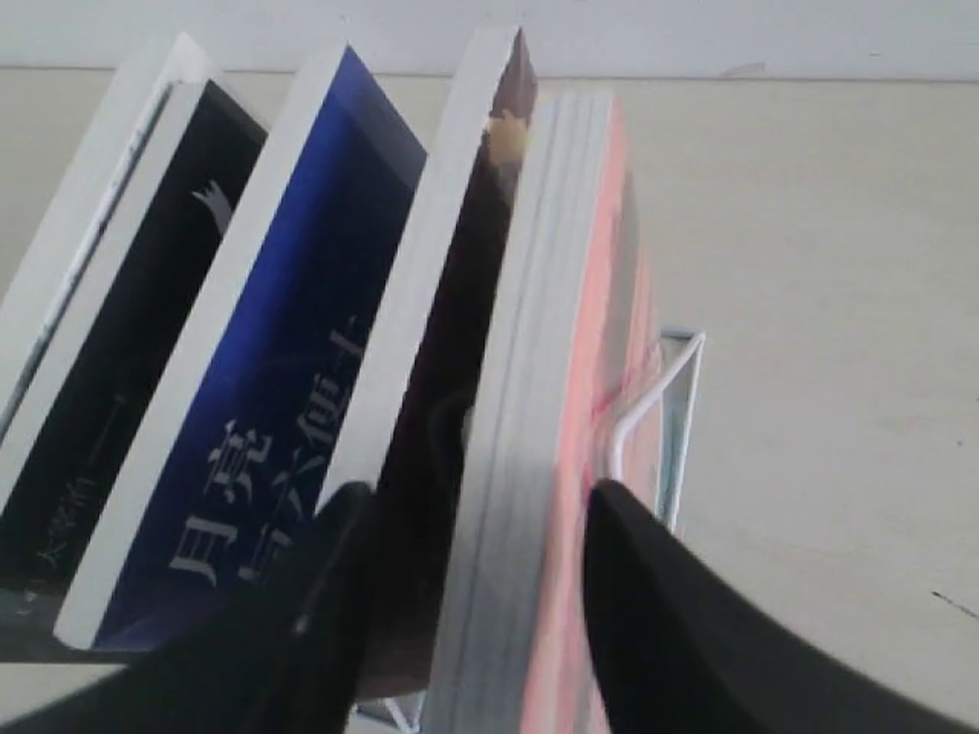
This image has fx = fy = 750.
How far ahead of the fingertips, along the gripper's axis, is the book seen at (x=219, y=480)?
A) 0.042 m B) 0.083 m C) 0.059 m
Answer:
A) 0.042 m
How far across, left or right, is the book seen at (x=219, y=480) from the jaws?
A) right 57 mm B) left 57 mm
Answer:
B) left 57 mm
